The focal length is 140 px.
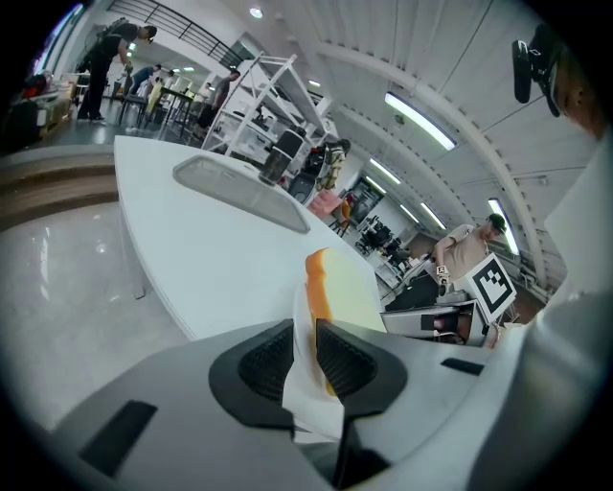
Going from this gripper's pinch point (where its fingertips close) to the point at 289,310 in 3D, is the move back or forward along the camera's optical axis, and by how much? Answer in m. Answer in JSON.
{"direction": "forward", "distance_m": 0.067}

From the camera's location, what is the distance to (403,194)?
13.510 ft

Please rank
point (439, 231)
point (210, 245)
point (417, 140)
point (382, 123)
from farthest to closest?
point (439, 231)
point (382, 123)
point (417, 140)
point (210, 245)

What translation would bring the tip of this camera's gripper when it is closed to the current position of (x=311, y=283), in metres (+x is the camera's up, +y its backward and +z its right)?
(0.022, -0.014, -0.002)

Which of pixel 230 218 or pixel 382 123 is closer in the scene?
pixel 230 218

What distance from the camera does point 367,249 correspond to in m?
4.551

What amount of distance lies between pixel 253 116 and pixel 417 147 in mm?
3313

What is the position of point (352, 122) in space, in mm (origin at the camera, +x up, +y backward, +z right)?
(3356, -3074, 1283)

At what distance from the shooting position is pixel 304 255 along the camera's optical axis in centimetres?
30.7

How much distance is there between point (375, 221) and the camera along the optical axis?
4549 mm

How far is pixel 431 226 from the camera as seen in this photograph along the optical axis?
394.7 centimetres

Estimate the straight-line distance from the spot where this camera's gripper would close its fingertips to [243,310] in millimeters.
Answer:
78

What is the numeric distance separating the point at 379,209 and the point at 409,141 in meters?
2.372

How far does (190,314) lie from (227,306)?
0.037 meters

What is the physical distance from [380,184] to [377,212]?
3.104ft

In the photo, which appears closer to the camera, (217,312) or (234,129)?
(217,312)

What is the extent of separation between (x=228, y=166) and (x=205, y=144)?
1956 millimetres

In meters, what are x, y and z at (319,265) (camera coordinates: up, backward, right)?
(-0.016, -0.132, 0.013)

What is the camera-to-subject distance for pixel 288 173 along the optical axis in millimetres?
2956

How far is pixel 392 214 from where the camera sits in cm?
437.5

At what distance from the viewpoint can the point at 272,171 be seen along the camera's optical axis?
52.5 cm

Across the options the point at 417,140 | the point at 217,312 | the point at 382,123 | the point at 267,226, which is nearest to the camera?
the point at 217,312

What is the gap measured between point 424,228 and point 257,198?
557.5cm

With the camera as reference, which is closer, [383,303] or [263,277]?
[263,277]

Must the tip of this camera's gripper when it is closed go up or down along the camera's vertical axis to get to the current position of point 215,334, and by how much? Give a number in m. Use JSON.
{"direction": "down", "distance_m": 0.021}

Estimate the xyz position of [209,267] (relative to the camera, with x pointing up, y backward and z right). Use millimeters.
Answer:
(-22, -148, -109)

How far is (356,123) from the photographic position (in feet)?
9.803
